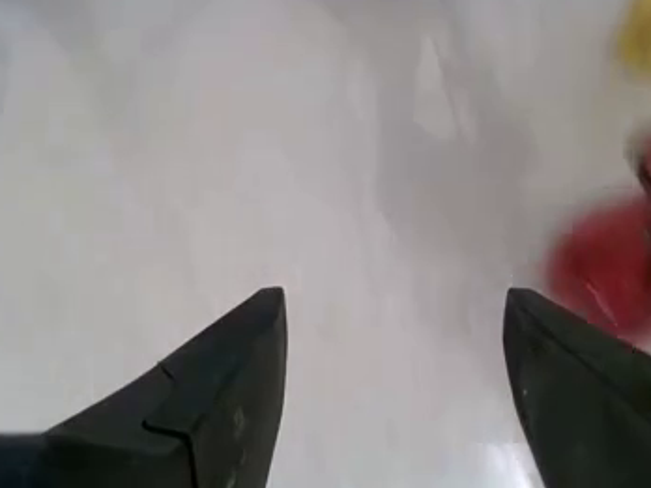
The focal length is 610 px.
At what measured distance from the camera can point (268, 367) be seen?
0.289ft

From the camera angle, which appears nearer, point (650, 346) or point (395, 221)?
point (650, 346)

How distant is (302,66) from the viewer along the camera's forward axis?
0.408 metres

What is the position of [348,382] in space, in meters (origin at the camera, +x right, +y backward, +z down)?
(0.011, -0.286, 0.065)

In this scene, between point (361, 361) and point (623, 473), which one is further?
point (361, 361)

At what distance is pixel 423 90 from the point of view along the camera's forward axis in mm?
391

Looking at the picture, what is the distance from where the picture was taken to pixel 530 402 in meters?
0.092

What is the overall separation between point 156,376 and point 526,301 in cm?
5.9

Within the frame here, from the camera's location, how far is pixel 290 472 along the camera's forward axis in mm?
266

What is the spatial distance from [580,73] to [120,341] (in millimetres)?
328

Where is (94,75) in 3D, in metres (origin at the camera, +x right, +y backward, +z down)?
(-0.160, -0.414, -0.117)

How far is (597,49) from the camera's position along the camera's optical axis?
1.322ft

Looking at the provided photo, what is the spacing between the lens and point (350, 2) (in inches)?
17.40

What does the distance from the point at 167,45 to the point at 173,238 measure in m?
0.167

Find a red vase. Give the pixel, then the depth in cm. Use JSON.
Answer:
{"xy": [629, 264], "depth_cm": 25.8}

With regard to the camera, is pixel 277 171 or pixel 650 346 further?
pixel 277 171

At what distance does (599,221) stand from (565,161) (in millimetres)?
98

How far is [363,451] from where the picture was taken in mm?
268
